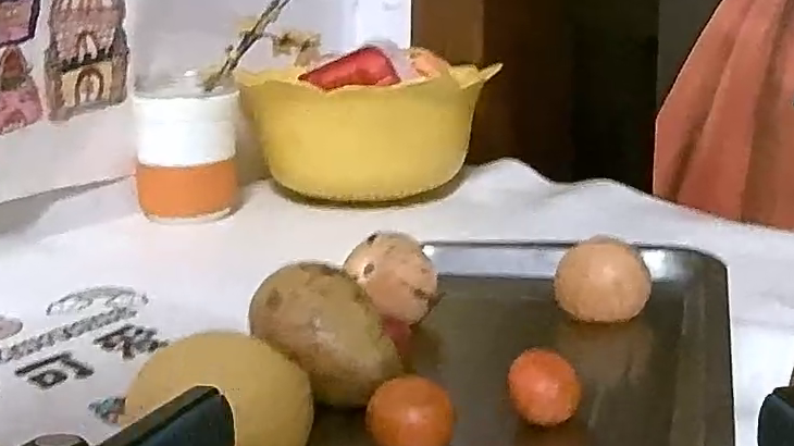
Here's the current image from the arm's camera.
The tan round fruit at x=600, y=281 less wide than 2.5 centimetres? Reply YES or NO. NO
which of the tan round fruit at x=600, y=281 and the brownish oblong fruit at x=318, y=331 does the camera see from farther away tan round fruit
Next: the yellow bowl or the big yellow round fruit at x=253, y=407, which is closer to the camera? big yellow round fruit
